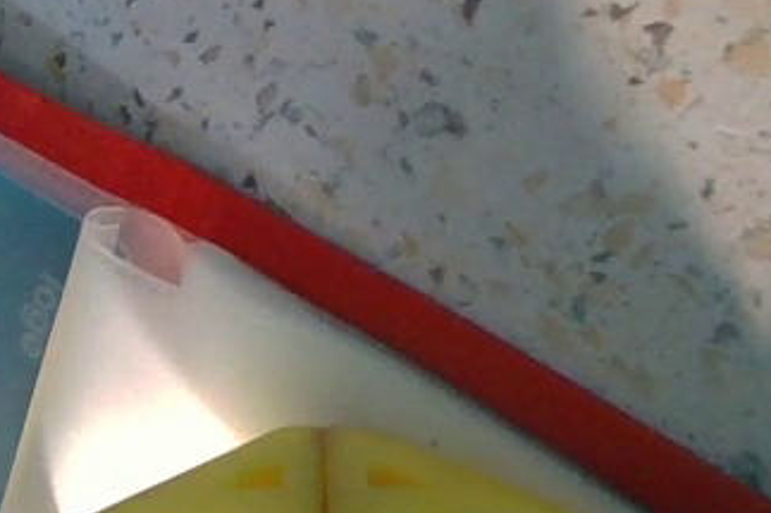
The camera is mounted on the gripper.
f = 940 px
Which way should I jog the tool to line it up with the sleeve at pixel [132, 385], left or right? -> left
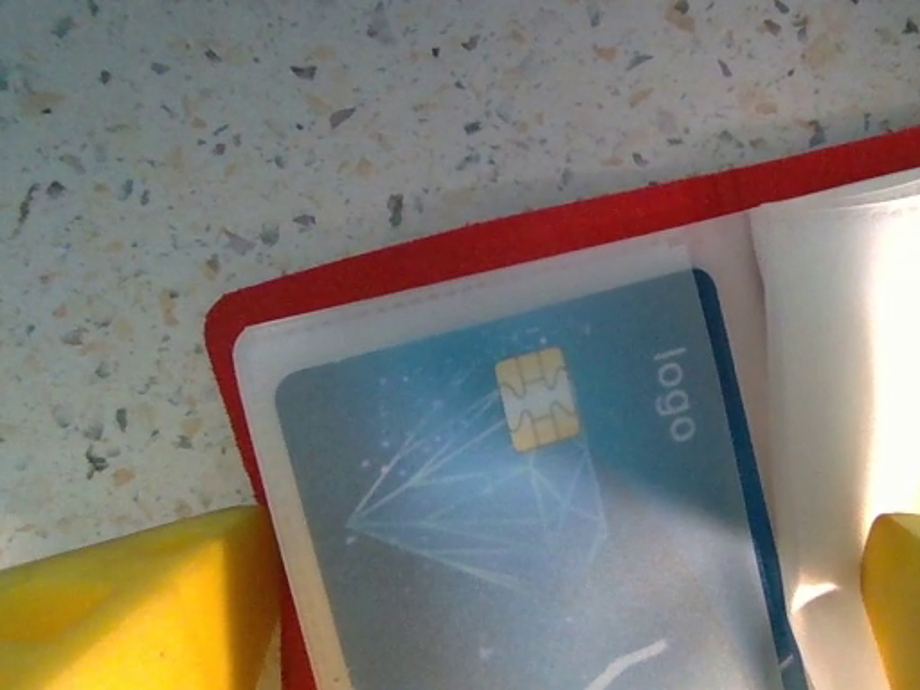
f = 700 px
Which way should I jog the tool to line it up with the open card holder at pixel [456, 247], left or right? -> left
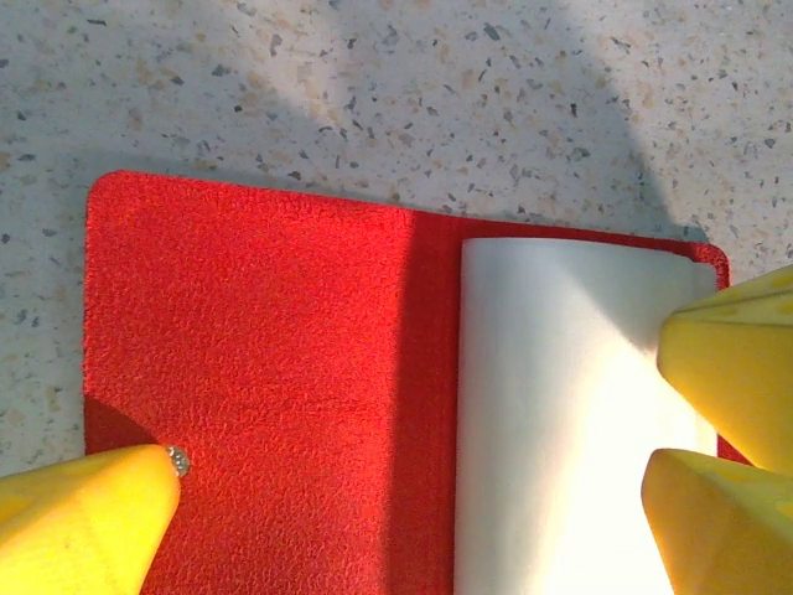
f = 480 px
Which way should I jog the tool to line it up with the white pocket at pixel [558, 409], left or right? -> right
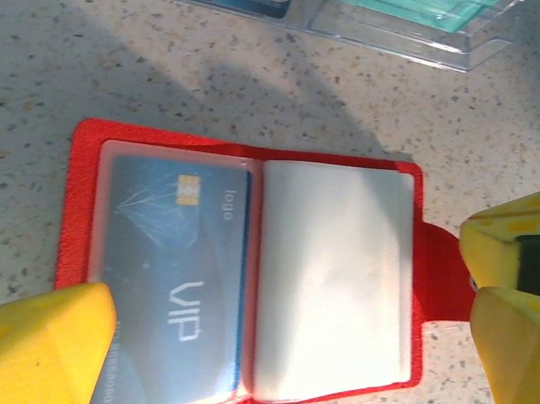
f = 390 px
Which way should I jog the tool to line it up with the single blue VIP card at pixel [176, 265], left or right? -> left
